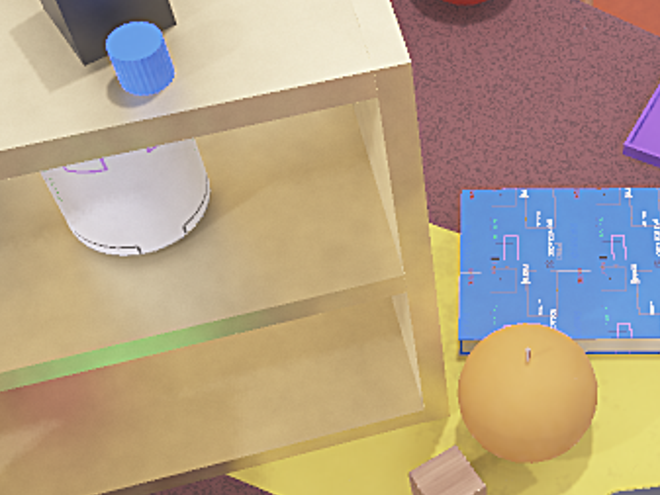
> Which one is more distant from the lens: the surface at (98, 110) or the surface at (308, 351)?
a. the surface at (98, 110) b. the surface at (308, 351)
b.
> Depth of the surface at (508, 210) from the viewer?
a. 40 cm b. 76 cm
b.
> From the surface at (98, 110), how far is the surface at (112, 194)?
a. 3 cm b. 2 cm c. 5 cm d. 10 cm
d.
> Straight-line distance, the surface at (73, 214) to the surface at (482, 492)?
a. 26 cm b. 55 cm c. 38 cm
a.
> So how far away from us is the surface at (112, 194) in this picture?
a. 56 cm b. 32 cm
a.
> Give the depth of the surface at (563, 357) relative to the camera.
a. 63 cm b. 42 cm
a.
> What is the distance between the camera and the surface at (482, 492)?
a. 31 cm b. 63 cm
b.
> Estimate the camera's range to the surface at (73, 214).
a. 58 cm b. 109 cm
a.
